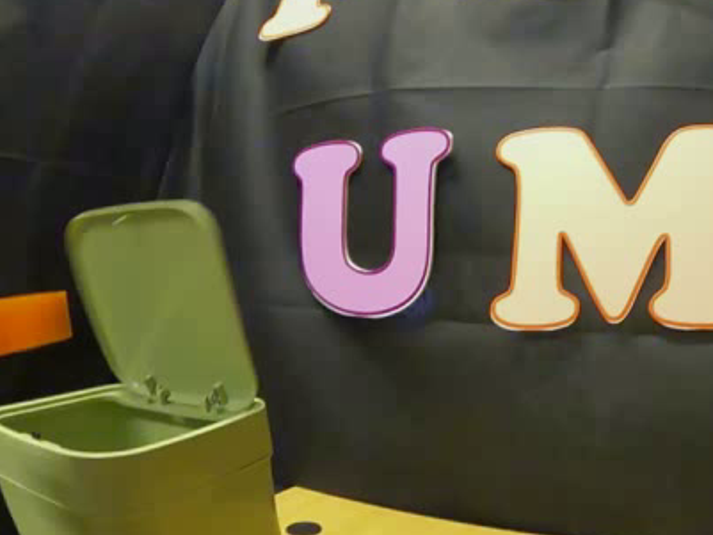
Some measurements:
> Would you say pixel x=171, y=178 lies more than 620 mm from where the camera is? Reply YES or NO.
YES
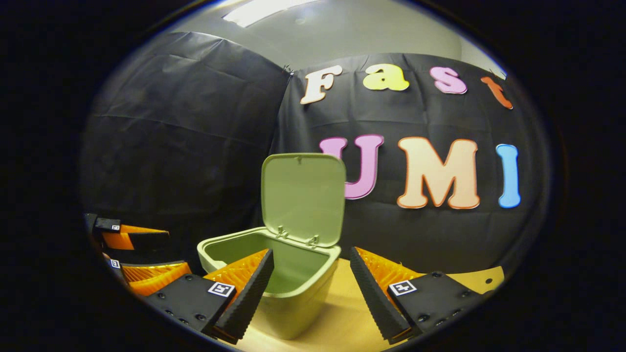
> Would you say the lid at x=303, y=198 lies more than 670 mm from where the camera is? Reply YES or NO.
NO
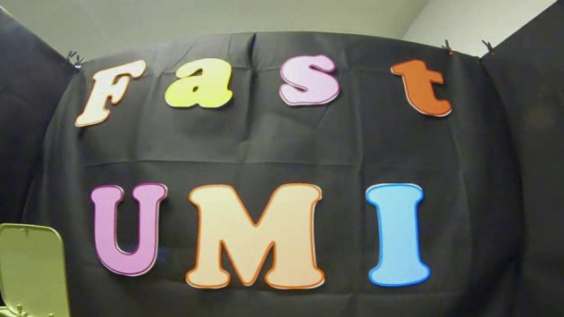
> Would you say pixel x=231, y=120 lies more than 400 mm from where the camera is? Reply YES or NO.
YES
